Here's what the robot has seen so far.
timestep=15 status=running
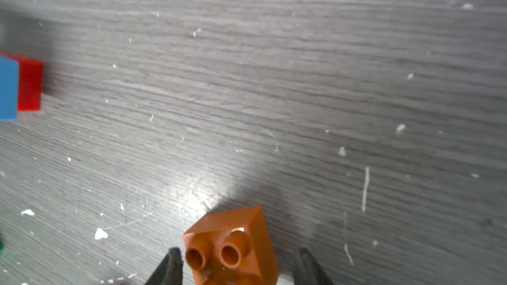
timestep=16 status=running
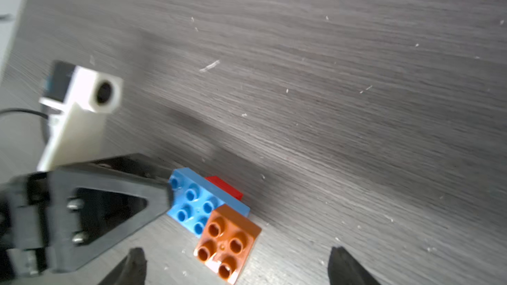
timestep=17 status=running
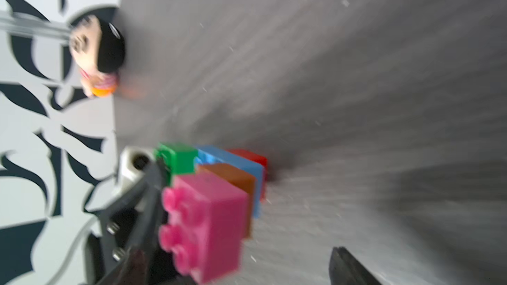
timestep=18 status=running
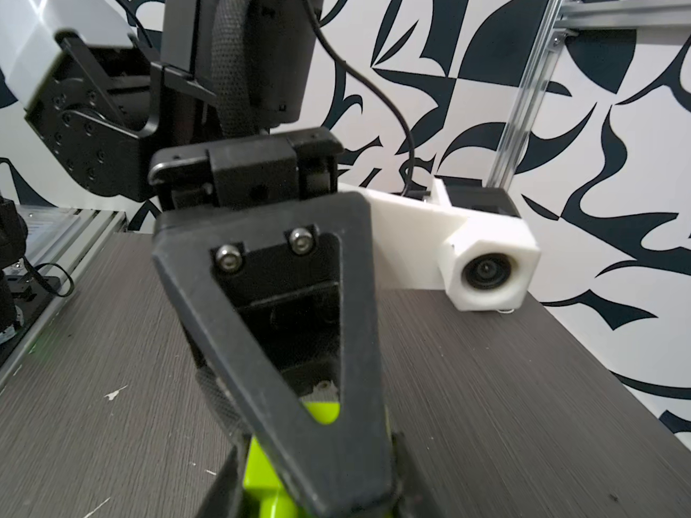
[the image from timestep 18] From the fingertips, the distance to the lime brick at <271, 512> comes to 2.9 cm.
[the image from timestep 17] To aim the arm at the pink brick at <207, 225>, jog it 1.4 cm left and 1.6 cm up.
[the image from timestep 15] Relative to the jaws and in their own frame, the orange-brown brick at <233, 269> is 0.5 cm left, 0.1 cm down and 0.3 cm back.
